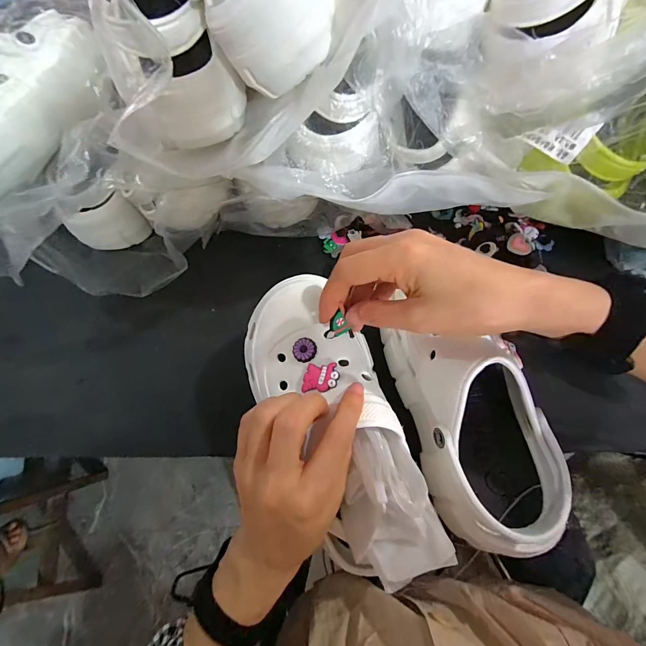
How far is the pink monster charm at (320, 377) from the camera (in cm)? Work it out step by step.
Edge pixels: (302, 377), (339, 377)
True span ≈ 2.8 cm
Span in pixels = 339 − 302 = 37 px
Focal length ≈ 330 px
Distance from the camera = focal length × true span / span in pixels = 330 × 2.8 / 37 = 25.0 cm
